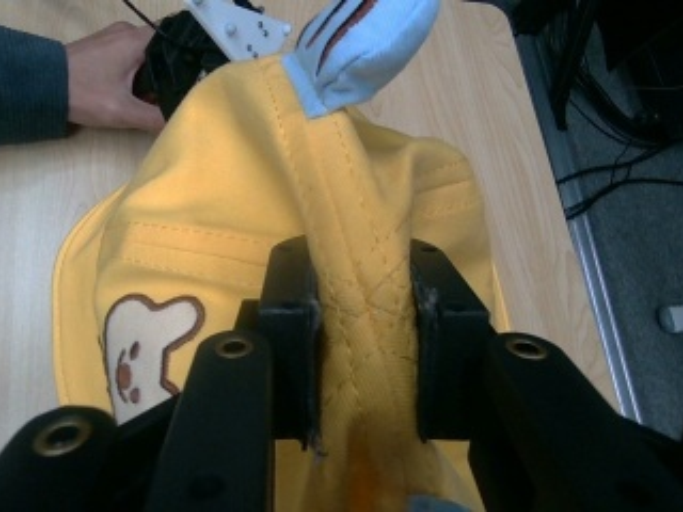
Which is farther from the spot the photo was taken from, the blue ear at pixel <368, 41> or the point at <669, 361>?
point at <669, 361>
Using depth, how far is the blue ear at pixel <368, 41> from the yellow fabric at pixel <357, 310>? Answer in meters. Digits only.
0.051
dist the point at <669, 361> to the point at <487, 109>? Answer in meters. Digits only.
1.146
